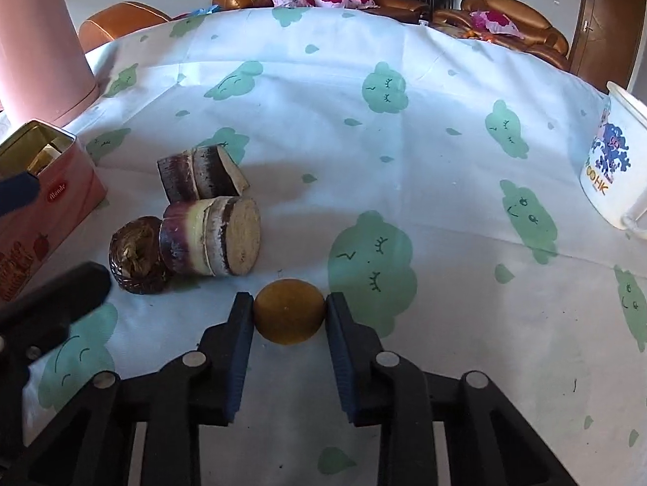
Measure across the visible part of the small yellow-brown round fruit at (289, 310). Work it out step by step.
True span ≈ 2.5 cm
Opposite edges: (289, 278), (289, 344)
Span in the image = 344 - 278 = 66 px
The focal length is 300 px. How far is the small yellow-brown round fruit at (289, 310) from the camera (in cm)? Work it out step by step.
Depth = focal length × true span / span in the image = 300 × 2.5 / 66 = 11.4 cm
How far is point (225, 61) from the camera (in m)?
0.292
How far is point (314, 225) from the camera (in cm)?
15.9
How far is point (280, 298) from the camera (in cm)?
11.1
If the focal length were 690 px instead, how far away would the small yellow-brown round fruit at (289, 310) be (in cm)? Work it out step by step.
Depth = focal length × true span / span in the image = 690 × 2.5 / 66 = 26.1 cm
